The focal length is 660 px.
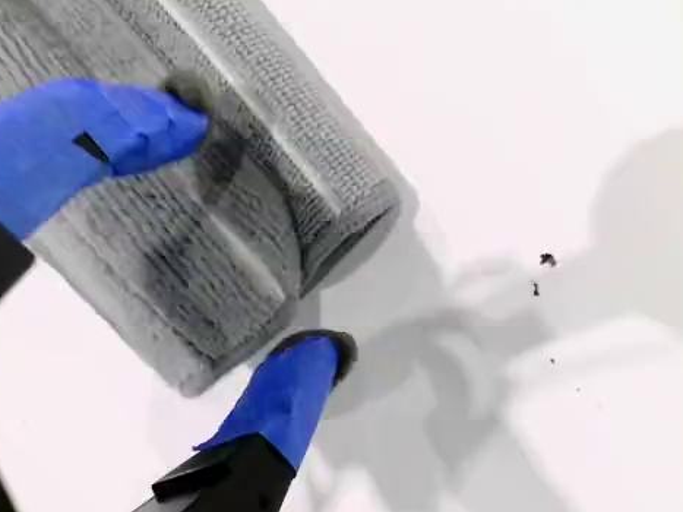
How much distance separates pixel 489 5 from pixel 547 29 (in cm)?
1.4

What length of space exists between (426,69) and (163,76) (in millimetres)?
59

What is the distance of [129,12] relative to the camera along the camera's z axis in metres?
0.149

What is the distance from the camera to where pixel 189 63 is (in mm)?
148

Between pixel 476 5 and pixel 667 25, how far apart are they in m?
0.040

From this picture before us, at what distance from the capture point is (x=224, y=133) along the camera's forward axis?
14.9 centimetres

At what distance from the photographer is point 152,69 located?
0.492 ft

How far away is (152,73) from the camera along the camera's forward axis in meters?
0.150

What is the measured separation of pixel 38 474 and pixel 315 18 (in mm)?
173

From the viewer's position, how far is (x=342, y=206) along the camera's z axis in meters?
0.146

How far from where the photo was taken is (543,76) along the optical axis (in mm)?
144

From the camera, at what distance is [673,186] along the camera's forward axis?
0.459ft

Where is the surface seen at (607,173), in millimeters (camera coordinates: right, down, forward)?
(59, -18, 144)

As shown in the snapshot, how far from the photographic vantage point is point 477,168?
0.153m

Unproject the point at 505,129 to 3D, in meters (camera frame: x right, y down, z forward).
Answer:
(0.037, -0.029, 0.149)

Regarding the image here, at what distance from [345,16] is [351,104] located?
0.020m

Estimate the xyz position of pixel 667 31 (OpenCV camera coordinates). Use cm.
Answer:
(6.6, -4.6, 13.3)

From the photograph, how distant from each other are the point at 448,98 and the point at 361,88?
0.83 inches
